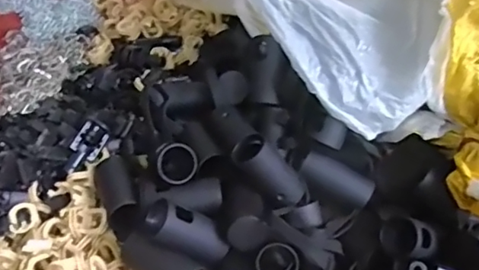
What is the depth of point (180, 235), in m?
0.387
